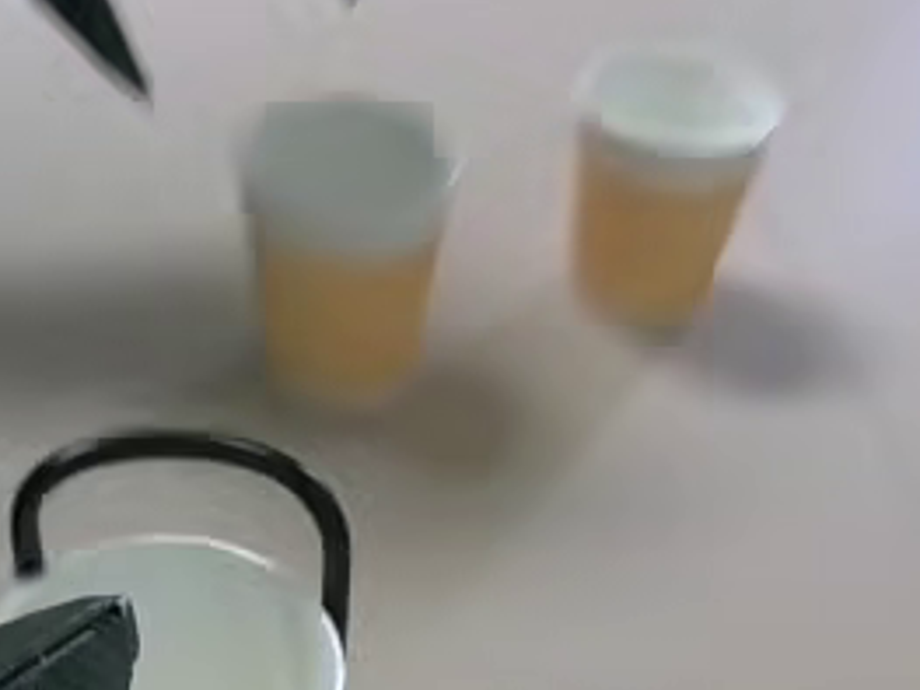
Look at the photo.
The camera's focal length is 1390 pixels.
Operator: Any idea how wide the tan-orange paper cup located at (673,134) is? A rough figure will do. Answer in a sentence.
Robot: Edge to edge, the tan-orange paper cup located at (673,134) spans 6cm.
